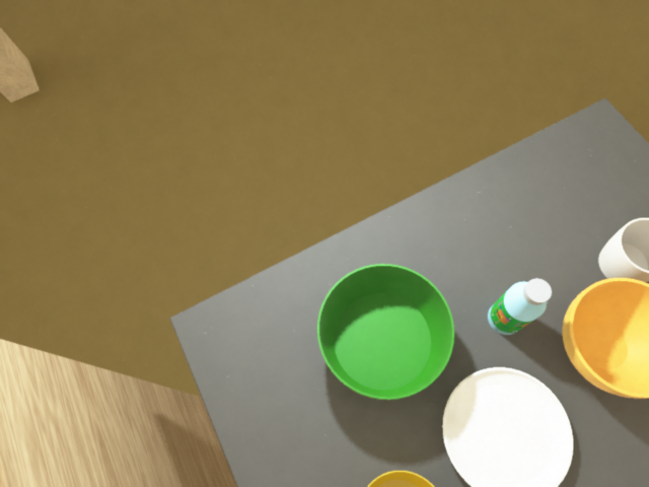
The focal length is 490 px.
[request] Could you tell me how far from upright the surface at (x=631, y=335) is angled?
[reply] 52°
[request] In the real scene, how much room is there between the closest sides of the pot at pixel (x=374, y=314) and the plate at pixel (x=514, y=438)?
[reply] 39 millimeters
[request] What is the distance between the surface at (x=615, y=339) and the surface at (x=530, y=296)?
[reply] 214 millimeters
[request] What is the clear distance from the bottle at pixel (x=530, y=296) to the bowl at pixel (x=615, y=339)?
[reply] 37 millimeters
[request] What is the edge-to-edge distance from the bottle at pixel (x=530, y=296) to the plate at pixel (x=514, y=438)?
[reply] 51 millimeters
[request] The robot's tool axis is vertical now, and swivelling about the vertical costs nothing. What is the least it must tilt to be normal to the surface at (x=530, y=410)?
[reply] 0°
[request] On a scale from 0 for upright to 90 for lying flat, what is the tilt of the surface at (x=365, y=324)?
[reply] 90°
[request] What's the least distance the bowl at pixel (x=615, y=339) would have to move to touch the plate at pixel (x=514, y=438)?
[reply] 45 millimeters
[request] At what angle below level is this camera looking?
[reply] 68°
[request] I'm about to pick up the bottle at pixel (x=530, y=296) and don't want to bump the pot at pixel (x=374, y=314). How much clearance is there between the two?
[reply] 72 millimeters
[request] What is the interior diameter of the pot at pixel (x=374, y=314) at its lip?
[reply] 175 millimeters
